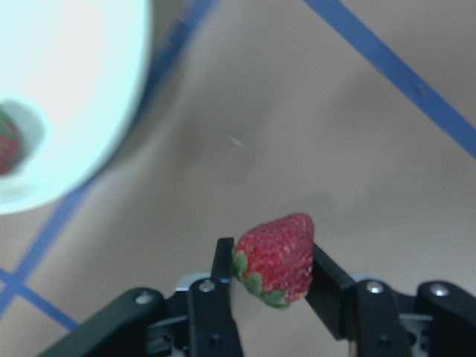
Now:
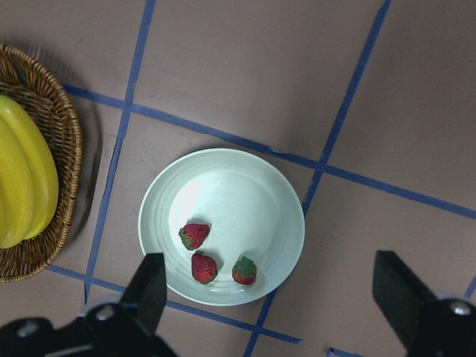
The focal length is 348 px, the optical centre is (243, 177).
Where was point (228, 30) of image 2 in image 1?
out of view
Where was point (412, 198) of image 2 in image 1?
[440, 121]
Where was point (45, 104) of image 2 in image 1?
out of view
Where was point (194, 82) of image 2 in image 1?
out of view
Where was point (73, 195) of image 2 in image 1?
out of view
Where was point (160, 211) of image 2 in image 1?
out of view
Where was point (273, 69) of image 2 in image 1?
out of view
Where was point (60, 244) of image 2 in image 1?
out of view
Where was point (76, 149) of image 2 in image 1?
out of view
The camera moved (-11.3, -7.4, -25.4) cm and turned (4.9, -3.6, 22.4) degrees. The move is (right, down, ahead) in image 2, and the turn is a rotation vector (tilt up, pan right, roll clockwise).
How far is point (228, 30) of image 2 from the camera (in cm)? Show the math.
Same point in image 1: out of view, so can't triangulate
Depth ≈ 37.8 cm
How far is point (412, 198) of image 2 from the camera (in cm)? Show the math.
Same point in image 1: (440, 121)
Lens distortion: small
With the camera's turn undone = (440, 121) rotated by (-4.9, 3.6, -22.4) degrees = (434, 73)
Shift in y = 73 - 198 = -125 px
Pixels from centre = 73 - 177 = -104 px
Depth = (focal length × move down - pixels from centre × move ahead) / shift = (348 × (-7.4) - (-104) × (-25.4)) / (-125) = (-2575.2 - 2641.6) / (-125) = -5216.8 / (-125) = 41.7 cm
